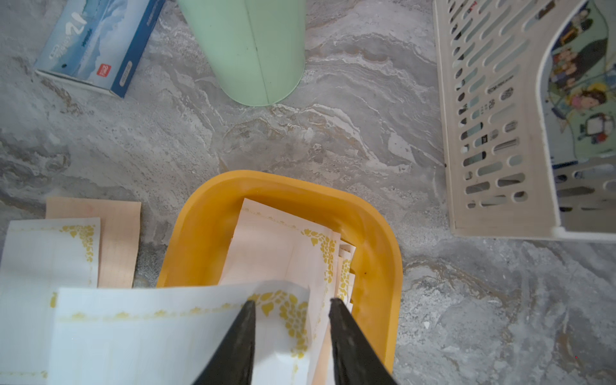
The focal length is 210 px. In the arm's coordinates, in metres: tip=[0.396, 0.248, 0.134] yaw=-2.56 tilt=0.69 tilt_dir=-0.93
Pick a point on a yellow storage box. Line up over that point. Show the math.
Yellow storage box: pixel (213, 190)
Where the gripper would land: (302, 274)
Error right in the picture ≈ -0.069 m
Error up in the picture ≈ 0.064 m
Picture right, in the arm's axes = (cos(yaw), sin(yaw)) = (cos(-2.56), sin(-2.56)) = (-0.836, -0.549)
Picture up, in the arm's axes = (-sin(yaw), cos(yaw)) = (0.549, -0.836)
Move = error right · picture right + error up · picture up = -0.069 · (-0.836, -0.549) + 0.064 · (0.549, -0.836) = (0.093, -0.016) m
Target = tip + move = (0.396, 0.248) + (0.093, -0.016) = (0.489, 0.232) m
Length of the move = √(0.093² + (-0.016)²) = 0.094 m
Lined up already (within 0.02 m)? 0.094 ≥ 0.02, so no
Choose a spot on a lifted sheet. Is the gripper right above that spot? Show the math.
Lifted sheet: pixel (166, 326)
Where the gripper would land: (302, 274)
Error right in the picture ≈ -0.048 m
Error up in the picture ≈ -0.002 m
Picture right, in the arm's axes = (cos(yaw), sin(yaw)) = (cos(-2.56), sin(-2.56)) = (-0.836, -0.549)
Picture up, in the arm's axes = (-sin(yaw), cos(yaw)) = (0.549, -0.836)
Move = error right · picture right + error up · picture up = -0.048 · (-0.836, -0.549) + (-0.002) · (0.549, -0.836) = (0.039, 0.028) m
Target = tip + move = (0.396, 0.248) + (0.039, 0.028) = (0.435, 0.276) m
Length of the move = √(0.039² + 0.028²) = 0.048 m
Lined up (within 0.02 m)? 0.048 ≥ 0.02, so no
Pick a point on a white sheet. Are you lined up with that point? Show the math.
White sheet: pixel (42, 257)
Where the gripper would land: (302, 274)
Error right in the picture ≈ -0.268 m
Error up in the picture ≈ 0.011 m
Picture right, in the arm's axes = (cos(yaw), sin(yaw)) = (cos(-2.56), sin(-2.56)) = (-0.836, -0.549)
Picture up, in the arm's axes = (-sin(yaw), cos(yaw)) = (0.549, -0.836)
Move = error right · picture right + error up · picture up = -0.268 · (-0.836, -0.549) + 0.011 · (0.549, -0.836) = (0.230, 0.138) m
Target = tip + move = (0.396, 0.248) + (0.230, 0.138) = (0.626, 0.386) m
Length of the move = √(0.230² + 0.138²) = 0.268 m
Lined up (within 0.02 m)? 0.268 ≥ 0.02, so no
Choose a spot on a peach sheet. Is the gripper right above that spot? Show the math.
Peach sheet: pixel (118, 239)
Where the gripper would land: (302, 274)
Error right in the picture ≈ -0.191 m
Error up in the picture ≈ 0.028 m
Picture right, in the arm's axes = (cos(yaw), sin(yaw)) = (cos(-2.56), sin(-2.56)) = (-0.836, -0.549)
Picture up, in the arm's axes = (-sin(yaw), cos(yaw)) = (0.549, -0.836)
Move = error right · picture right + error up · picture up = -0.191 · (-0.836, -0.549) + 0.028 · (0.549, -0.836) = (0.175, 0.081) m
Target = tip + move = (0.396, 0.248) + (0.175, 0.081) = (0.571, 0.329) m
Length of the move = √(0.175² + 0.081²) = 0.193 m
Lined up (within 0.02 m)? 0.193 ≥ 0.02, so no
